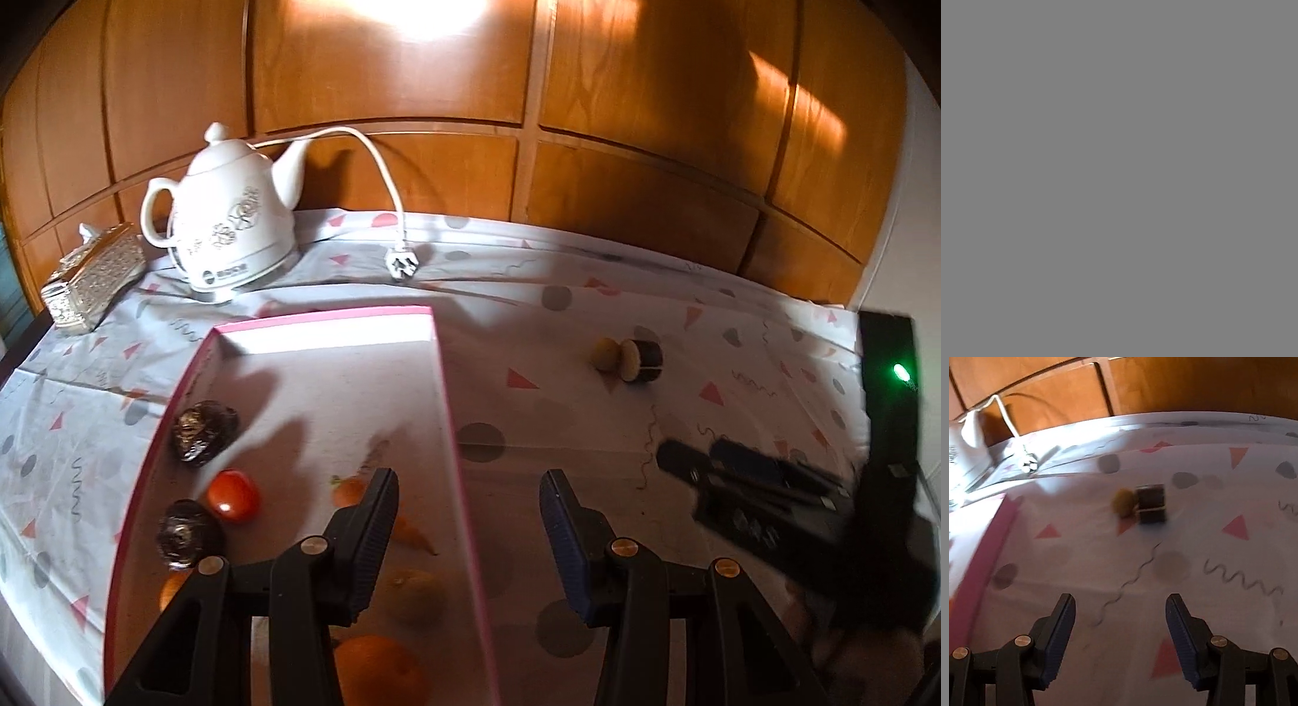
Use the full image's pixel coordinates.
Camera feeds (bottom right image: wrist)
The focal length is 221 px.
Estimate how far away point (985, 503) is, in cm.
25.1
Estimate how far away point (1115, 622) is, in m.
0.147
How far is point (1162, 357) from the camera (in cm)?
27.2
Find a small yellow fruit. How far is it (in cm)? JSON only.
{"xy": [1125, 502], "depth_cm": 20.8}
